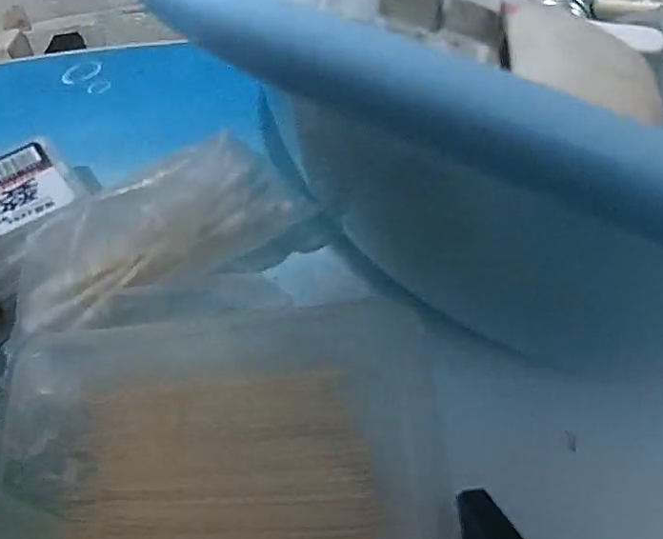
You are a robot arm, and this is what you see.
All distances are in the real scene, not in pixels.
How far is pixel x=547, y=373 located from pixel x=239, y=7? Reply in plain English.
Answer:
roughly 11.7 cm
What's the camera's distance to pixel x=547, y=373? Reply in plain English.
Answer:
Close to 14.5 cm.
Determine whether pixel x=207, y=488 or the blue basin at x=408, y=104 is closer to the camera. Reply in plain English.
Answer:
The blue basin at x=408, y=104, by the look of it.
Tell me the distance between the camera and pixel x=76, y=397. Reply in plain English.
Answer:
Approximately 13.5 cm.
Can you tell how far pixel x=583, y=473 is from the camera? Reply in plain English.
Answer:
Roughly 12.7 cm.
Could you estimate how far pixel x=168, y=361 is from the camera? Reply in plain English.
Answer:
It's 14.3 cm away.
